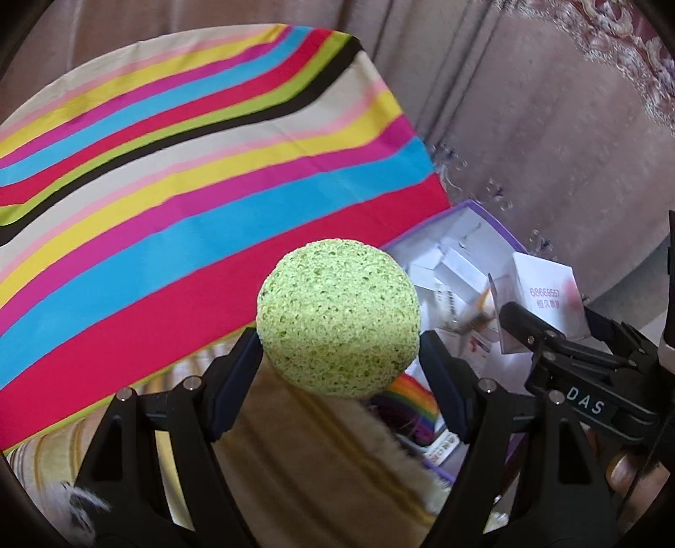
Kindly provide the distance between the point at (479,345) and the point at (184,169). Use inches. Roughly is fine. Roughly 17 in
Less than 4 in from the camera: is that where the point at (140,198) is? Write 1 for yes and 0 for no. 0
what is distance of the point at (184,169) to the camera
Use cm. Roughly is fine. Roughly 27 cm
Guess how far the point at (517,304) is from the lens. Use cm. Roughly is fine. Roughly 13 cm
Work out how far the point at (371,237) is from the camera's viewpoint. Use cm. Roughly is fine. Roughly 27 cm
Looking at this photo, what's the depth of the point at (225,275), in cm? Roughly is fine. Roughly 21 cm
